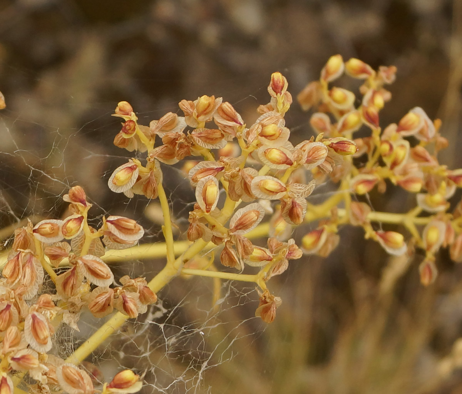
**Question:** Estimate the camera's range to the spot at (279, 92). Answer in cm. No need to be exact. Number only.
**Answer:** 13

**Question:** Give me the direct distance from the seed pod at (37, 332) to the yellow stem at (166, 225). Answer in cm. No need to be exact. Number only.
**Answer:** 3

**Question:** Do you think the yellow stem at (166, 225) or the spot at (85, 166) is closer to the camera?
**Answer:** yellow stem at (166, 225)

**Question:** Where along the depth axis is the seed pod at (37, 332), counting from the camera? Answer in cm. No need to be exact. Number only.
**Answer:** 12

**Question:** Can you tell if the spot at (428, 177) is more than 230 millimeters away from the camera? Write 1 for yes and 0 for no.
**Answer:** 0

